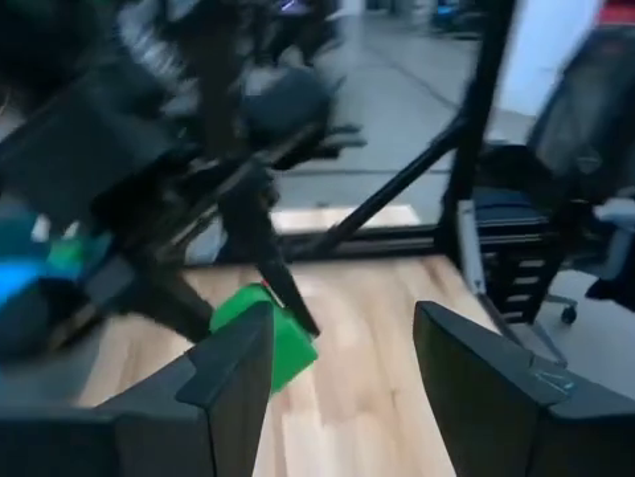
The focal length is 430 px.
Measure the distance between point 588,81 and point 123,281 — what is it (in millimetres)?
1742

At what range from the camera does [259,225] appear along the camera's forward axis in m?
0.191

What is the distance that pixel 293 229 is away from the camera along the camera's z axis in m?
0.805

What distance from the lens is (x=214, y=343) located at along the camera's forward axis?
0.261 feet

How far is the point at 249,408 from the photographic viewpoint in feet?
0.262

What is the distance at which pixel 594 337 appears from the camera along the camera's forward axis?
5.920 ft

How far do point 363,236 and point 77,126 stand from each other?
2.203 ft

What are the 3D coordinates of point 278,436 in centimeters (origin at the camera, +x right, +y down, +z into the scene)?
(-4.3, 21.5, 46.0)

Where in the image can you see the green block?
[281, 339]

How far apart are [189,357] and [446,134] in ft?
2.136

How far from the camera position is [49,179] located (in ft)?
0.450

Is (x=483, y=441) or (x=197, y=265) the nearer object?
(x=483, y=441)

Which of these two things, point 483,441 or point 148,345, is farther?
point 148,345

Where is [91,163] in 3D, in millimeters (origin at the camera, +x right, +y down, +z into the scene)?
(-72, -24, 135)

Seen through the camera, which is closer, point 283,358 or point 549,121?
point 283,358

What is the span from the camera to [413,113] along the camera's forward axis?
13.552ft

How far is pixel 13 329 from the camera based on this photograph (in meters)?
0.169

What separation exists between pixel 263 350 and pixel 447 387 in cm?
3.8
